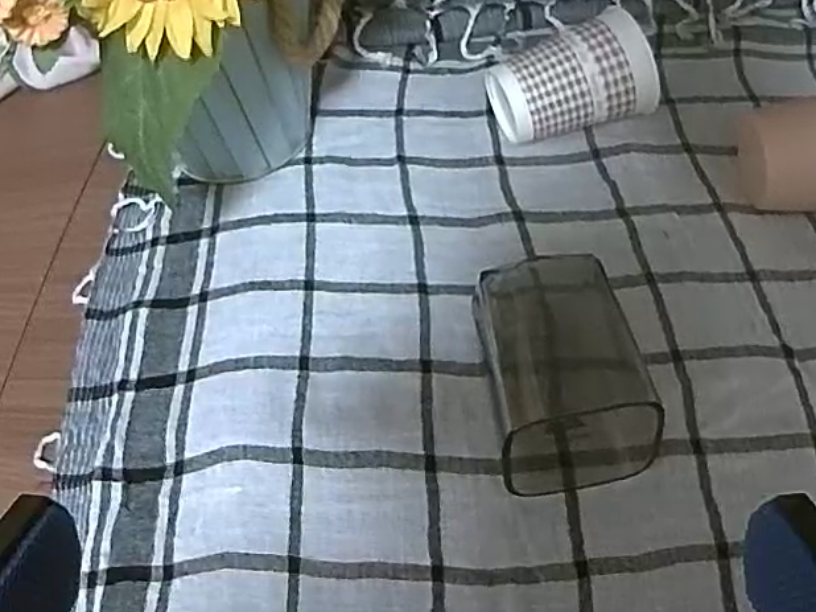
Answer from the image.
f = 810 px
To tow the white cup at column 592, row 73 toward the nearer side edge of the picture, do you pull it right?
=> yes
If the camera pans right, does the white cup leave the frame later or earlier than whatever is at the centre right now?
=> later
